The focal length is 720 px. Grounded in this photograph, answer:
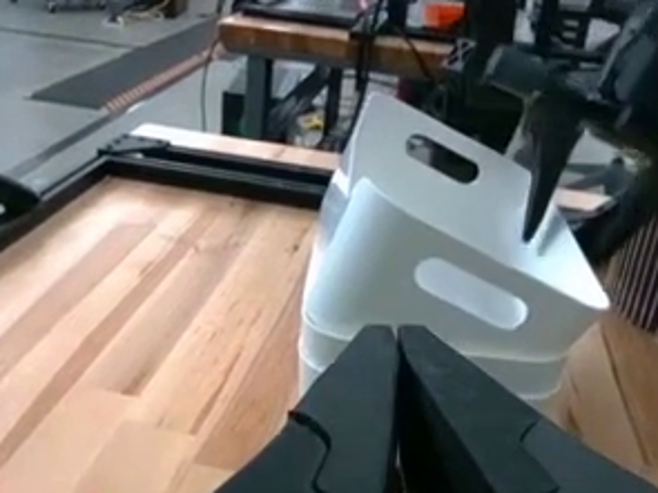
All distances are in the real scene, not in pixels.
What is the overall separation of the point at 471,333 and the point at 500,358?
0.058 feet

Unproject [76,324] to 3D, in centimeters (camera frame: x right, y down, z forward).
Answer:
(-18.1, 5.6, 52.2)

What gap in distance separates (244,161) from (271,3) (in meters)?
1.208

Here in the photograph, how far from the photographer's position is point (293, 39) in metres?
1.686

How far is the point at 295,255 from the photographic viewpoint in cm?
65.2

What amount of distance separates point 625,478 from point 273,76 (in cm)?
186.0

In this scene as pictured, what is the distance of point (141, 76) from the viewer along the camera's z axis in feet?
13.558

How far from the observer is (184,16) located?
209.75 inches

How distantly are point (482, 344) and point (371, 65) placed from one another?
139.7cm

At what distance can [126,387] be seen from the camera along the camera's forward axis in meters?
0.465

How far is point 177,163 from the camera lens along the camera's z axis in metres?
0.778

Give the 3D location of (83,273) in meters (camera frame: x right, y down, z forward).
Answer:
(-0.199, 0.022, 0.588)

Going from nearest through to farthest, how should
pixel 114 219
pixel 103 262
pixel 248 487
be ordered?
pixel 248 487 < pixel 103 262 < pixel 114 219

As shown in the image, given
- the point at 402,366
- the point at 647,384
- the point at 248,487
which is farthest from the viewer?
the point at 647,384

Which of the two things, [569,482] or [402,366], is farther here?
[402,366]

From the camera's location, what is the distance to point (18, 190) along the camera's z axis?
628 millimetres

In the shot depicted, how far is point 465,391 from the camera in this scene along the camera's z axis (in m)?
0.081

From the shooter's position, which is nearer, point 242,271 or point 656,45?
point 656,45

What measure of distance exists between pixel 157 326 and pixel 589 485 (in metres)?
0.493

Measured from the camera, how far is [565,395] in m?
0.500

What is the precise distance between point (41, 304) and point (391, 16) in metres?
1.320

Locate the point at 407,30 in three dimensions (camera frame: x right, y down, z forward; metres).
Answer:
(0.179, -0.495, 1.642)

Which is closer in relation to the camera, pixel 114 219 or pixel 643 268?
pixel 643 268
